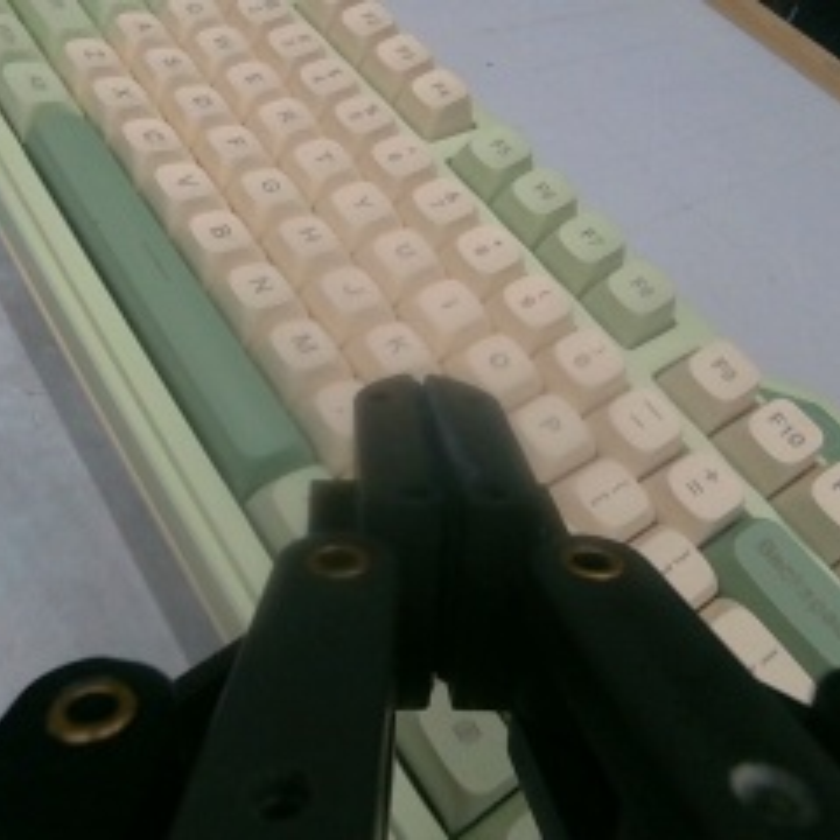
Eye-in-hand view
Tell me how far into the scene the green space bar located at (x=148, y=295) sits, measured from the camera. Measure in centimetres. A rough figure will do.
Roughly 17 centimetres
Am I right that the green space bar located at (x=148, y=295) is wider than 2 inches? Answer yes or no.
No
